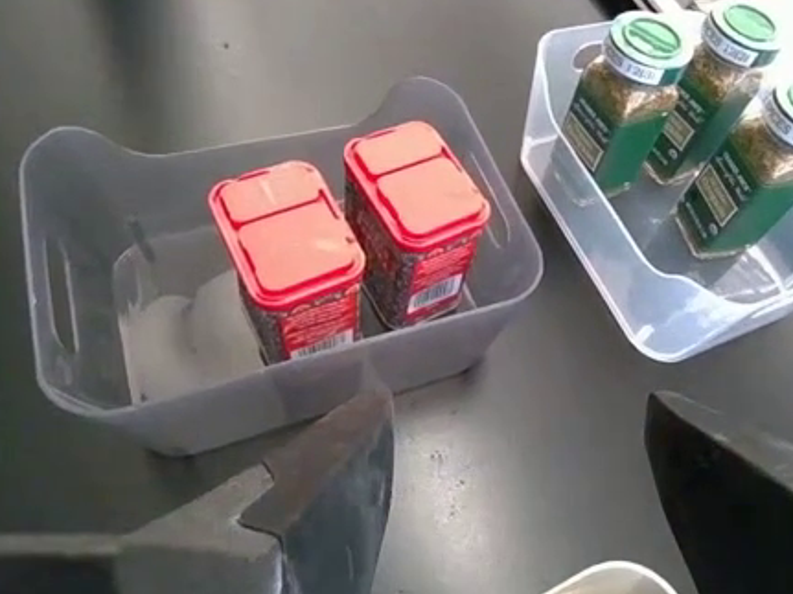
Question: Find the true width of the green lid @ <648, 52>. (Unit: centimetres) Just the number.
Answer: 4.2

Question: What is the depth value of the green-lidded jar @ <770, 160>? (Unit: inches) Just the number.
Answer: 12.6

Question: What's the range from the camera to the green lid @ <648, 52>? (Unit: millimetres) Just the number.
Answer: 306

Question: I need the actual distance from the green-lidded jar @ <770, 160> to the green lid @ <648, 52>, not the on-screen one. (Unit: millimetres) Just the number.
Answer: 88

